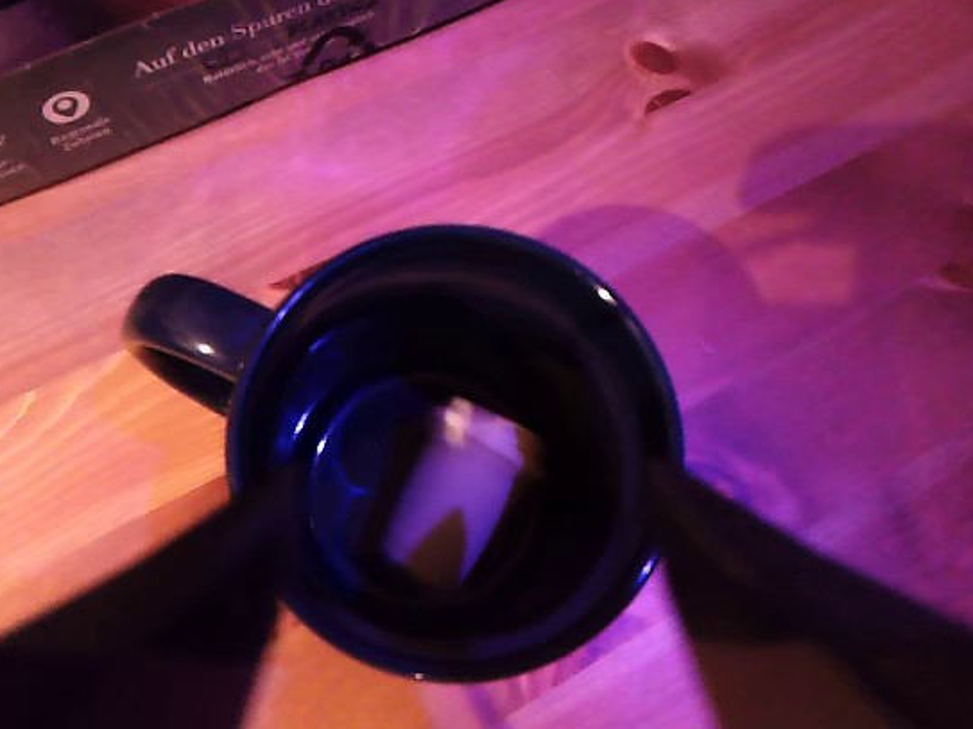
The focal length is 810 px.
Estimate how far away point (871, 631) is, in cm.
7.9
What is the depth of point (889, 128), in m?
0.29
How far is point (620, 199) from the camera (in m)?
0.27
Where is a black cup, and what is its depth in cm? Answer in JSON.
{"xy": [429, 321], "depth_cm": 19.7}
